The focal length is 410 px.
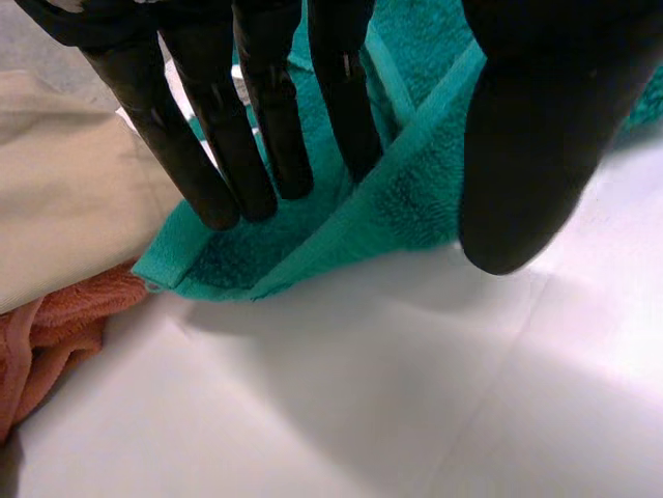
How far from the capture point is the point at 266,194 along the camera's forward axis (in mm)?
132

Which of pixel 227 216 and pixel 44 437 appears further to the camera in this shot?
pixel 44 437

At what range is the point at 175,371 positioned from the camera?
0.557 feet

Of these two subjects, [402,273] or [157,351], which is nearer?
[402,273]

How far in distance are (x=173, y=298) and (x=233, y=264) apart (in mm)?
56

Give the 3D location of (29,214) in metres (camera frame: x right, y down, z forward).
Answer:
(-0.120, -0.015, 0.159)

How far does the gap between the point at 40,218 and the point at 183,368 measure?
3.22 inches

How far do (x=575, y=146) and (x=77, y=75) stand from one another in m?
0.569

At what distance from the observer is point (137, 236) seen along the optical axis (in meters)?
0.159

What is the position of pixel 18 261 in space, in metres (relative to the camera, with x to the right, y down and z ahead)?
(-0.116, 0.003, 0.148)

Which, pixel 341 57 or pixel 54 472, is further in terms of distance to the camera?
pixel 54 472

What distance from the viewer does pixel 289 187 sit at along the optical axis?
5.67 inches

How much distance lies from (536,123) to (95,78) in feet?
1.861

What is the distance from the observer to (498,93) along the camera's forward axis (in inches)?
2.56

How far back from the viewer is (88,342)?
0.631 feet

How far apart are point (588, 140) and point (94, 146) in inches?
7.48

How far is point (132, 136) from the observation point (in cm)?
18.8

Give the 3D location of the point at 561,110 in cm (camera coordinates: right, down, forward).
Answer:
(3.5, -2.1, 6.1)

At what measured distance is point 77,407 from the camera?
0.183m

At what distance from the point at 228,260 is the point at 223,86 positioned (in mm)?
68

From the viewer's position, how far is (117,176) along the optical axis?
0.173m
